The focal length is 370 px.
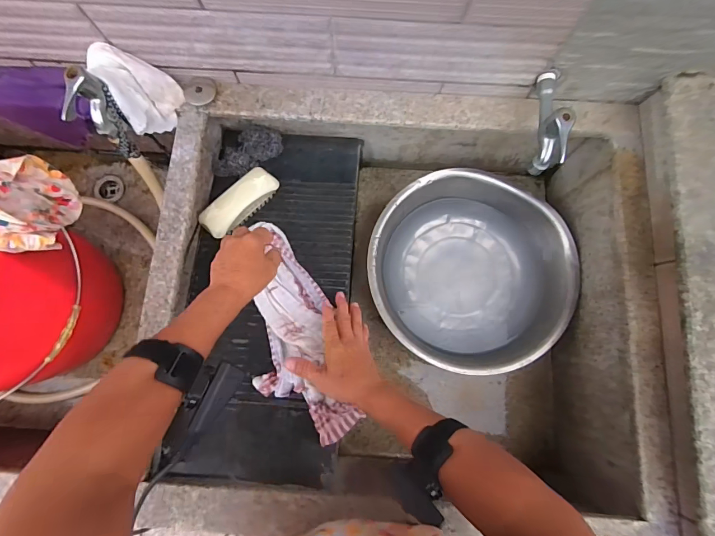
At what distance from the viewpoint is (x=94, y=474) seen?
0.259m

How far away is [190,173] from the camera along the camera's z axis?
1.729ft

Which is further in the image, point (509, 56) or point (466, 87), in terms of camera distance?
point (466, 87)

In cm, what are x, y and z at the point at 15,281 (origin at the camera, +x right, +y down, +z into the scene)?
(-40.8, 1.6, 44.0)

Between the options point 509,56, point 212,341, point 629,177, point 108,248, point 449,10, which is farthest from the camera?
point 108,248

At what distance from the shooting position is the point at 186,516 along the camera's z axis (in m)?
0.439

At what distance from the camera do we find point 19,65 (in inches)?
21.06

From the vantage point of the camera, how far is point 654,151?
1.640 feet

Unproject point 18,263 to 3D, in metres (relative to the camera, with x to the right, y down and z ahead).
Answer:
(-0.401, -0.005, 0.436)

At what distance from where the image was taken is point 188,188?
0.520 metres

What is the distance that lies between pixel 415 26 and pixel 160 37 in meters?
0.325

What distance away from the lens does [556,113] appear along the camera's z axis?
0.454 meters

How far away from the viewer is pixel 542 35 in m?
0.433

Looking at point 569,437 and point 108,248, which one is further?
point 108,248

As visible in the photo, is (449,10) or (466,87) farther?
(466,87)

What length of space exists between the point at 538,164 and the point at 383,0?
281 millimetres

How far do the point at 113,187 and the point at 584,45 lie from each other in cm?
83.9

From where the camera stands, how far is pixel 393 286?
0.674 meters

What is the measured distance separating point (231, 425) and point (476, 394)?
0.418 metres

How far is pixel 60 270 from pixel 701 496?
2.718ft

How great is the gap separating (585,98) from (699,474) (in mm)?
485

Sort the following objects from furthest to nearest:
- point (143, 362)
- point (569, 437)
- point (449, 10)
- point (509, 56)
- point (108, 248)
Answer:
point (108, 248)
point (569, 437)
point (509, 56)
point (449, 10)
point (143, 362)

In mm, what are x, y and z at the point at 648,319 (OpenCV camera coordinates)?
(376, 67, 479)
